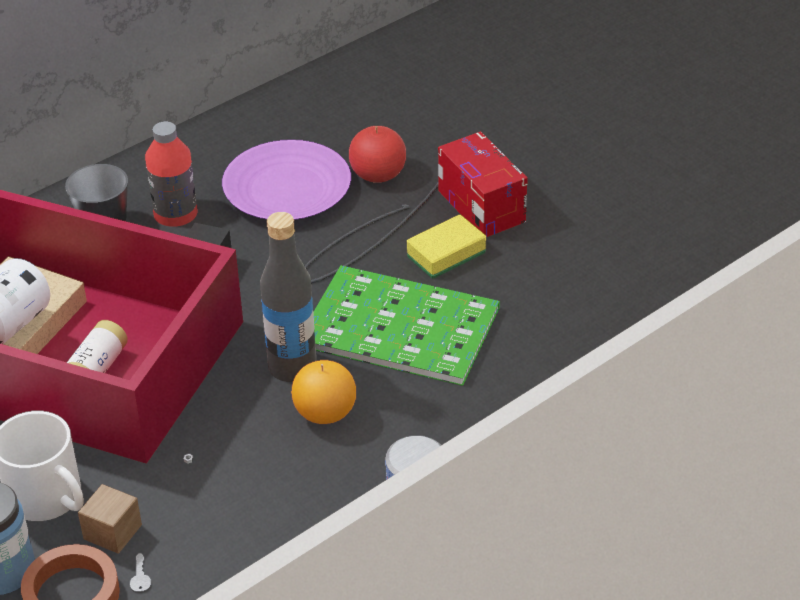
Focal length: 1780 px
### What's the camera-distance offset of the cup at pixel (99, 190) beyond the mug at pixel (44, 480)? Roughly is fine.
Approx. 0.4 meters.

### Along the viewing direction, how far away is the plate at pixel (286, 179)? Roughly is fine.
Approx. 2.5 meters.

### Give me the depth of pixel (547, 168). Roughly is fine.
Approx. 2.5 meters.

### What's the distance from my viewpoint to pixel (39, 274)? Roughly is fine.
Approx. 2.2 meters.

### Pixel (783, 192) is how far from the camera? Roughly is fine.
Approx. 2.4 meters.

